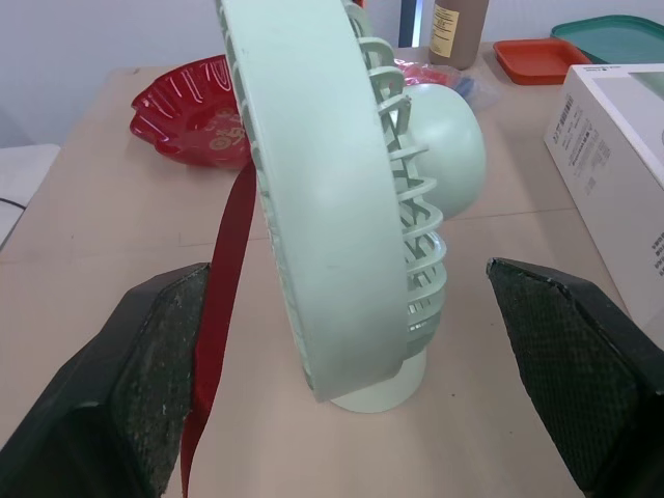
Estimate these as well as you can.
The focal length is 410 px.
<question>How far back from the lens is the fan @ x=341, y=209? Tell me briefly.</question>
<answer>Roughly 8.0 cm from the viewpoint.</answer>
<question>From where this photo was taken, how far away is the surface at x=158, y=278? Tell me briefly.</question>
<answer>8.1 cm or so.</answer>
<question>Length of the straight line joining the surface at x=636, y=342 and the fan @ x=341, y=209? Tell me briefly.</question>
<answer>Around 5.3 cm, point to point.</answer>
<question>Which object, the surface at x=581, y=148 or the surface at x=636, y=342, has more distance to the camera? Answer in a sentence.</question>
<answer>The surface at x=581, y=148 is further away.</answer>
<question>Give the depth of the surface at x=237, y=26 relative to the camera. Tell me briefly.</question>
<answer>8.1 cm or so.</answer>
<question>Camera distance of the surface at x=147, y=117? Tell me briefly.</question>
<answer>About 45.2 cm from the camera.</answer>
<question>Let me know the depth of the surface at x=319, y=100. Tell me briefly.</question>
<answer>Depth: 8.0 cm.</answer>
